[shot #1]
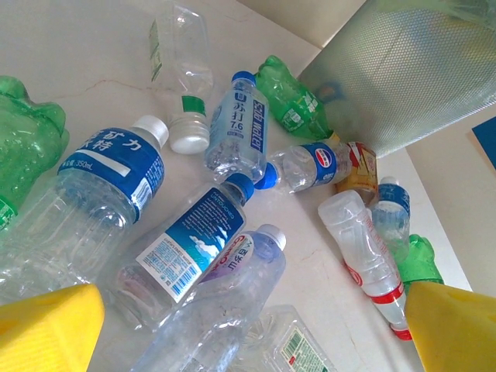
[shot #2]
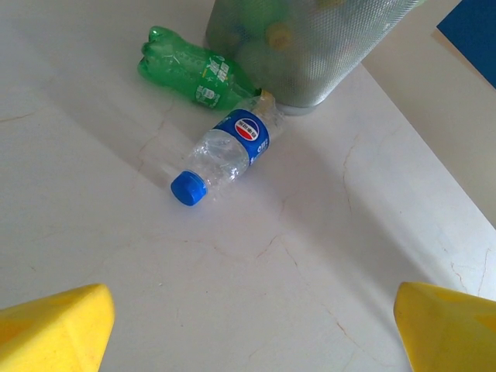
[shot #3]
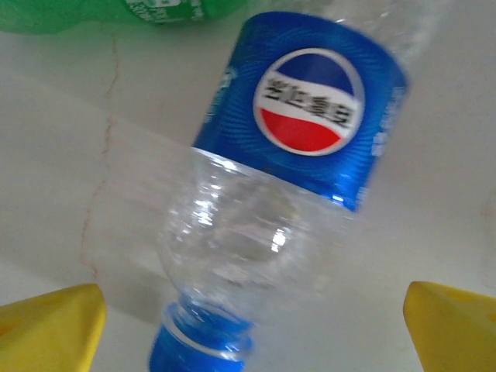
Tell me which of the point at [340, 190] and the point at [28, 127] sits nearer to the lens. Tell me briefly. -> The point at [340, 190] is closest.
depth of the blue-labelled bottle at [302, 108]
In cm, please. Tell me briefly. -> Around 7.4 cm.
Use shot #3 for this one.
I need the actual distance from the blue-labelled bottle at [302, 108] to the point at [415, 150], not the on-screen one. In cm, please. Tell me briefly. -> That's roughly 7.9 cm.
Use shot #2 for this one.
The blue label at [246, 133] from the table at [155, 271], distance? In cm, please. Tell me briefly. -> Roughly 15.5 cm in a straight line.
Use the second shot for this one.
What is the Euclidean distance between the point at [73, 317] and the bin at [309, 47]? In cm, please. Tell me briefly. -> About 35.8 cm apart.
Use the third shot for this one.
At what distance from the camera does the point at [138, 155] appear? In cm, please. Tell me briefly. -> Approximately 13.4 cm.
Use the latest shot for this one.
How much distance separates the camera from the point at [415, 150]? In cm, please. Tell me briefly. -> Around 12.8 cm.
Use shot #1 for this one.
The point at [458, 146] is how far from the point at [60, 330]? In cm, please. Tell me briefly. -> They're about 86.8 cm apart.
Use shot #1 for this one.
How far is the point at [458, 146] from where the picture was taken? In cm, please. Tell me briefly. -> Maybe 72.9 cm.
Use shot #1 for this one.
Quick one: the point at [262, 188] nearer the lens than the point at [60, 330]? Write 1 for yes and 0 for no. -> 0
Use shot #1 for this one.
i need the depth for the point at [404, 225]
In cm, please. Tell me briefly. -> The point at [404, 225] sits about 43.4 cm away.
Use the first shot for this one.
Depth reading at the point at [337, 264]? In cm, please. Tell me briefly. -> 39.1 cm.
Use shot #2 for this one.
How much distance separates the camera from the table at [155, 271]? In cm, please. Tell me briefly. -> It's about 25.4 cm away.
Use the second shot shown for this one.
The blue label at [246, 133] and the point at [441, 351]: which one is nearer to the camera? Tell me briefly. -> It looks like the point at [441, 351] is nearer.
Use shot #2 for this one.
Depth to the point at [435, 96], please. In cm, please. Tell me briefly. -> 63.8 cm.
